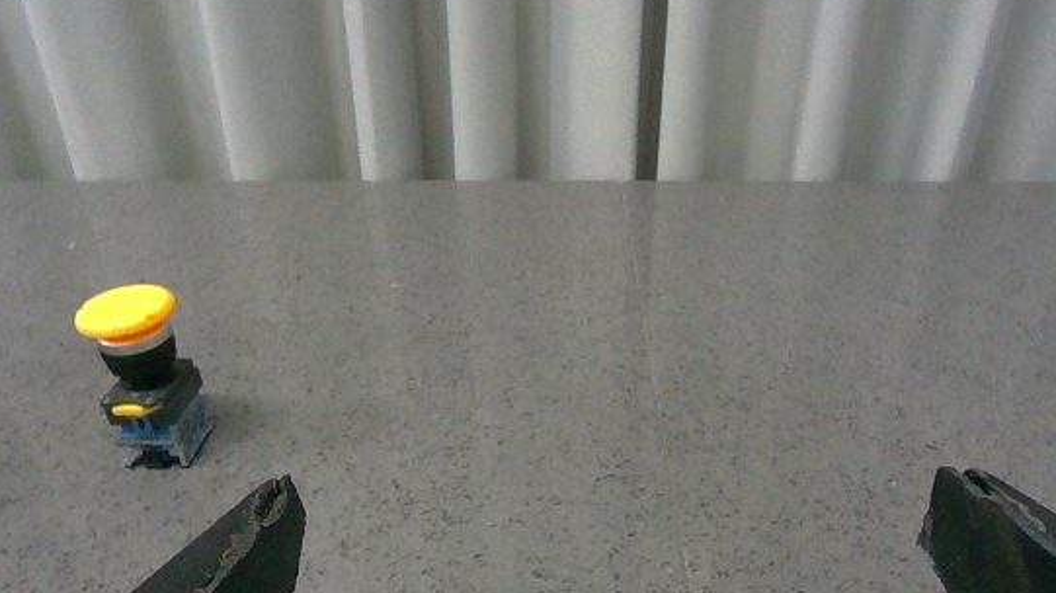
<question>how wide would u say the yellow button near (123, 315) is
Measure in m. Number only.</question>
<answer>0.037</answer>
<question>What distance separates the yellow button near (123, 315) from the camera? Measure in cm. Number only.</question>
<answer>31.5</answer>
